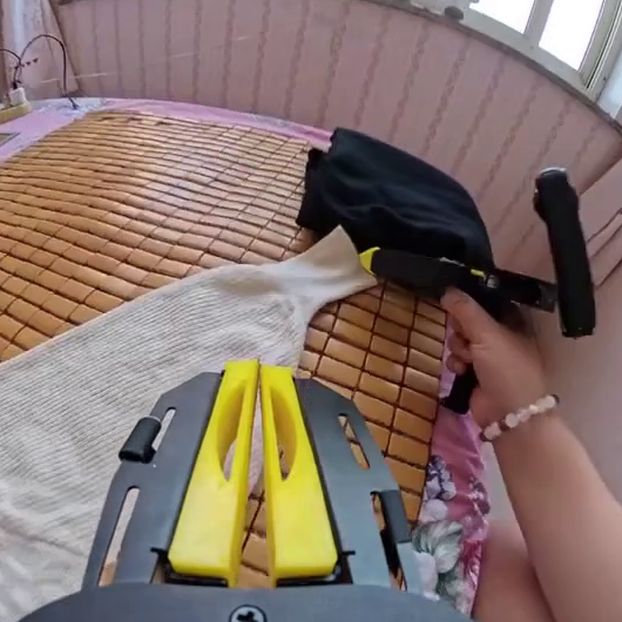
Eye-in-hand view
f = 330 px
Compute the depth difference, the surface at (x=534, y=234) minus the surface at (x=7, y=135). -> By about 31.3 inches.
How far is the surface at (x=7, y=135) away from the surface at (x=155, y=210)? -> Around 26.5 inches.
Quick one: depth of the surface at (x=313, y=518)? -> Approximately 2.5 inches.
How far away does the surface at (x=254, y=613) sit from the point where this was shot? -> I'd estimate 1.6 inches.
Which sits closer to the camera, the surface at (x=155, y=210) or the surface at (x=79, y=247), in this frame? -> Pretty sure it's the surface at (x=79, y=247).
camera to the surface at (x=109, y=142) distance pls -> I'd say 21.2 inches.
